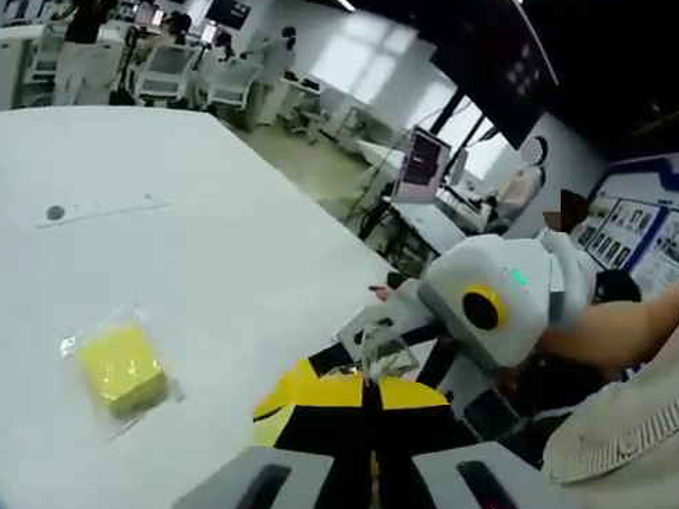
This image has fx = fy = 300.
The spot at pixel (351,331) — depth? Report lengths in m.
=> 0.171
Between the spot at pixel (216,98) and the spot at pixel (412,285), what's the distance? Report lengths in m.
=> 3.143
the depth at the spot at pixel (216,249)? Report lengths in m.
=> 0.514
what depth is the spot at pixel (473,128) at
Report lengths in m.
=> 1.565
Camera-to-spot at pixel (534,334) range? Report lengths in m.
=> 0.117
